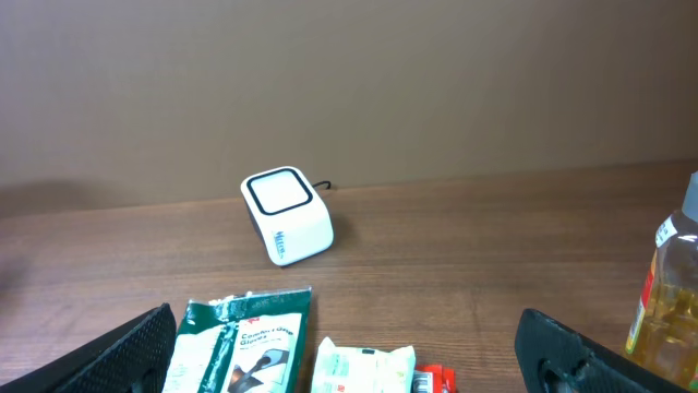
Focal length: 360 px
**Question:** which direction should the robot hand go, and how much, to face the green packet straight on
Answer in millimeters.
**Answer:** left: 98 / down: 184

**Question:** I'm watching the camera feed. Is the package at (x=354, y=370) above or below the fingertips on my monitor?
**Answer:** below

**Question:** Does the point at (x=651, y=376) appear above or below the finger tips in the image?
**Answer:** below

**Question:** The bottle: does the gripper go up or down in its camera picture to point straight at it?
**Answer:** down

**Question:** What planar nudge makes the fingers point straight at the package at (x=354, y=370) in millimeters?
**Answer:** right: 7 / down: 161

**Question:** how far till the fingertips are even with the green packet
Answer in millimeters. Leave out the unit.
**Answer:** 173

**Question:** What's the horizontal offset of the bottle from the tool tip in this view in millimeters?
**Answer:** right: 200

